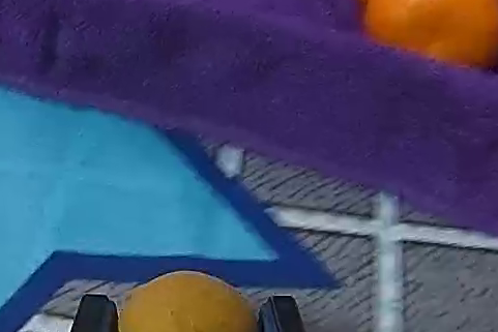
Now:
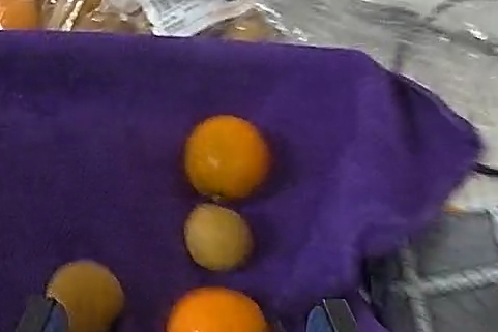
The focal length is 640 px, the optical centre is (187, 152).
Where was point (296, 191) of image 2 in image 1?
out of view
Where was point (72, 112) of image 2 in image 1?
out of view
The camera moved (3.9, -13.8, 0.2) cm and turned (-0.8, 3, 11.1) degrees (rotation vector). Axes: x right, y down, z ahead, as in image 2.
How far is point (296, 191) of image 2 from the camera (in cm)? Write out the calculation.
Match in image 1: out of view, so can't triangulate
Estimated depth ≈ 25.9 cm
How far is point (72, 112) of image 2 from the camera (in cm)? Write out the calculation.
Match in image 1: out of view, so can't triangulate
Estimated depth ≈ 29.5 cm
